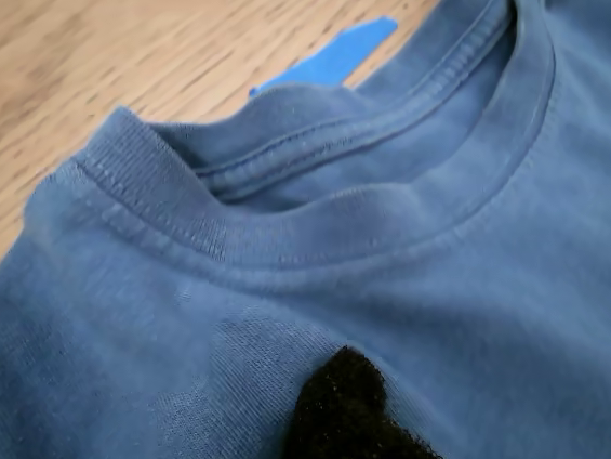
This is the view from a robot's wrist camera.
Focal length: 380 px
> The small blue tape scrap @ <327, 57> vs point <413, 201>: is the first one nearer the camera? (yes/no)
no
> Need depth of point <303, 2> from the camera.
14.2 centimetres
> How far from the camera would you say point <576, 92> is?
11.7 centimetres
